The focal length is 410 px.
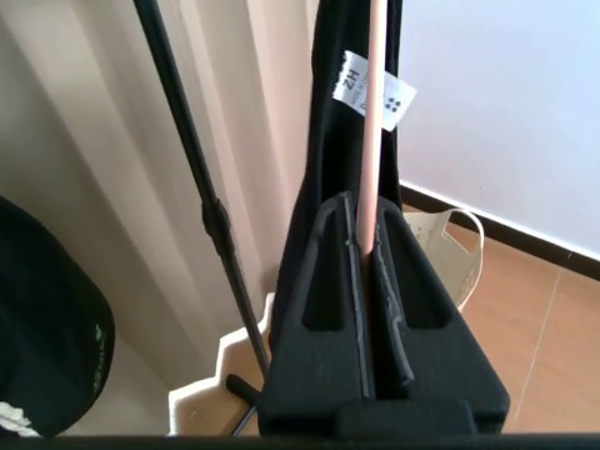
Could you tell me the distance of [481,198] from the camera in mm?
1514

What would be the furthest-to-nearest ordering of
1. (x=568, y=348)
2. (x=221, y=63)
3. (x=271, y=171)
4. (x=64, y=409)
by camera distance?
(x=568, y=348)
(x=271, y=171)
(x=221, y=63)
(x=64, y=409)

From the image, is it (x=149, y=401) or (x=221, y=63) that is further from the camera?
(x=149, y=401)

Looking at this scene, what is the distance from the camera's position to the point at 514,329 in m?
1.28

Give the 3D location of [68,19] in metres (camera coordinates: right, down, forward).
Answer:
(-0.284, -0.253, 0.512)

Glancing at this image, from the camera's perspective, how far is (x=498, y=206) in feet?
4.87

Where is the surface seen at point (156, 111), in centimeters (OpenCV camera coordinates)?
(-22.4, -17.8, 65.0)

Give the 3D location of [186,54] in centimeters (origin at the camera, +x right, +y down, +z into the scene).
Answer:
(-18.1, -27.5, 66.2)

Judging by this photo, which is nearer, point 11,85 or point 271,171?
point 11,85

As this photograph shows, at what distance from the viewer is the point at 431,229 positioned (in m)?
1.21

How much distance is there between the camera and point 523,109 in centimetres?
119.2

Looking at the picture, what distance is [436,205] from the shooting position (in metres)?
1.67

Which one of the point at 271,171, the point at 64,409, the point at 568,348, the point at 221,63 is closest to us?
the point at 64,409

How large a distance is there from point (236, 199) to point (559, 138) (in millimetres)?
990

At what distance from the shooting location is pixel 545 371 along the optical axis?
3.837 ft

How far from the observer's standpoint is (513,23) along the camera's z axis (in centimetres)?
107.2

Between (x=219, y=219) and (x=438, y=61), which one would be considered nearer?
(x=219, y=219)

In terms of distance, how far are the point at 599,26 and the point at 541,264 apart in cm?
82.1

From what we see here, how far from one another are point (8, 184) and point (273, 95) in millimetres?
483

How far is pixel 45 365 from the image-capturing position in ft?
1.58

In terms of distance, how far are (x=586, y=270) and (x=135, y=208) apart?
1465mm

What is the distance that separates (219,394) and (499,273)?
1048mm

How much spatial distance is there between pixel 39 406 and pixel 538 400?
121.7 centimetres
